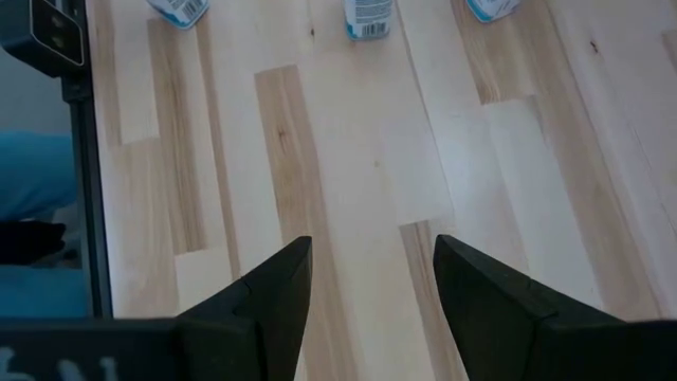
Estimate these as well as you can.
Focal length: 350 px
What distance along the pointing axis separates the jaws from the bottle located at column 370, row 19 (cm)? 19.7 centimetres
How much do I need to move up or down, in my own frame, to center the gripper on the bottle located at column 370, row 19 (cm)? Up: 8.8 centimetres
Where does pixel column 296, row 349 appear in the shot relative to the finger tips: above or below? Below
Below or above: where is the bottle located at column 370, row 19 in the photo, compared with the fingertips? Above
